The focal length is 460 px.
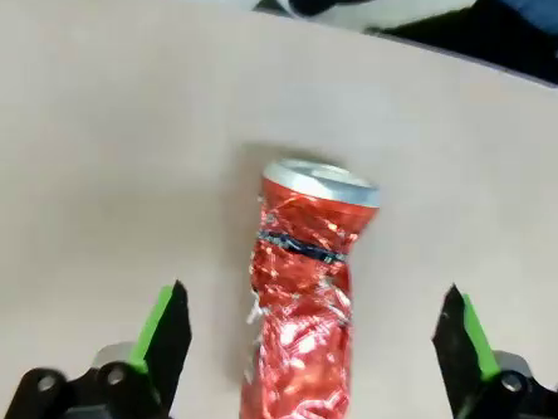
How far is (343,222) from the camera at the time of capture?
6.52 inches

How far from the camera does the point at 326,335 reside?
0.18 m

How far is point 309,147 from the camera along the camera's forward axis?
20.7cm

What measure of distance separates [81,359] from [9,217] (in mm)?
79

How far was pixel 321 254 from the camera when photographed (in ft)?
0.56

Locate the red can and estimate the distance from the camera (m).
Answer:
[304, 311], 0.181 m

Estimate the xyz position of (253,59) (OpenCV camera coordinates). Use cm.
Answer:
(-1.1, -6.5, 19.0)

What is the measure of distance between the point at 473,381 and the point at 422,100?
0.499 ft

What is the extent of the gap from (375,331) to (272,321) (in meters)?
0.09

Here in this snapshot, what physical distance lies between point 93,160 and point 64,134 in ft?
0.06

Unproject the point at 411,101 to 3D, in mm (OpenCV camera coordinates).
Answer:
(66, -53, 215)

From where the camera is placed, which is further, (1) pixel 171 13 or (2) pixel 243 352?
(2) pixel 243 352

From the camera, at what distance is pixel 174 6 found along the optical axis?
17.6 centimetres

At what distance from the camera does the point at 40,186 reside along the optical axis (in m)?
0.18

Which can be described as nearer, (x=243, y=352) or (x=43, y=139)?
(x=43, y=139)

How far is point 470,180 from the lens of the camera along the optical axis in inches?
9.27

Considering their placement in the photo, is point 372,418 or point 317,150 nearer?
point 317,150

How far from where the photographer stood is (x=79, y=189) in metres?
0.18
